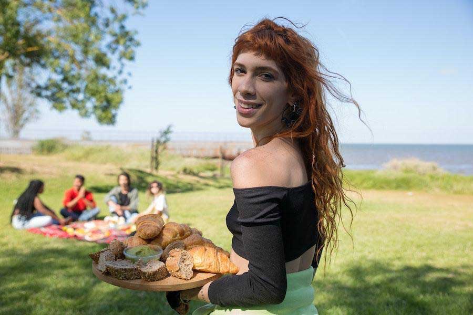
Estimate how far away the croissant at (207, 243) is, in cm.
203.7
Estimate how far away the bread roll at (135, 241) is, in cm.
209.6
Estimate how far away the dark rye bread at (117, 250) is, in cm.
200.0
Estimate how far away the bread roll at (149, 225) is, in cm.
209.4
